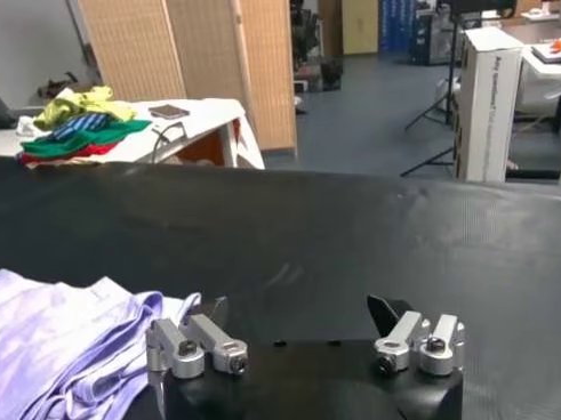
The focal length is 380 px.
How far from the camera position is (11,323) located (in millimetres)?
347

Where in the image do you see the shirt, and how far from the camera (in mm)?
[27,341], 322 mm

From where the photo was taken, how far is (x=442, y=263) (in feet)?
1.348

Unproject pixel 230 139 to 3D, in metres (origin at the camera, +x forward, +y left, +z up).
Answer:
(1.344, 0.179, 0.250)

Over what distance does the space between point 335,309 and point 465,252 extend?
0.170m

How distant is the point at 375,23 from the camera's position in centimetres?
677.7

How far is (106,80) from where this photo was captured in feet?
7.674

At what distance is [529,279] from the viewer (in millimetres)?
373

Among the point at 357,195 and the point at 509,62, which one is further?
the point at 509,62

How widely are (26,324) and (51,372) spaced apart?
8.2 centimetres

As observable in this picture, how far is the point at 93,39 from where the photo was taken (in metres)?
2.220

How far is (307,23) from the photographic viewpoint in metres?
5.102

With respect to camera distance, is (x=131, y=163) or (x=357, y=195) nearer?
(x=357, y=195)

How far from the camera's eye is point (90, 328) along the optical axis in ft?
1.071

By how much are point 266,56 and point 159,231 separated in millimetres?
2182

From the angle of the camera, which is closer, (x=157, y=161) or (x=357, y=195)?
(x=357, y=195)

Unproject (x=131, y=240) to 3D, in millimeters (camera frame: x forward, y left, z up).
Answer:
(540, 214, -44)

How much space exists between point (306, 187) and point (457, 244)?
25.4 cm
